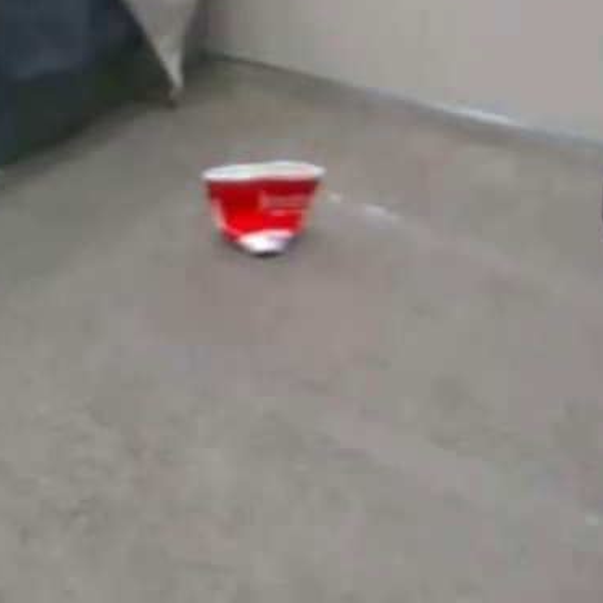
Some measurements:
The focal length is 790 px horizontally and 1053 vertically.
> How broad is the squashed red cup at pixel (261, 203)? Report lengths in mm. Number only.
128
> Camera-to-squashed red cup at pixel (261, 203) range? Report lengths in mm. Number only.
1038
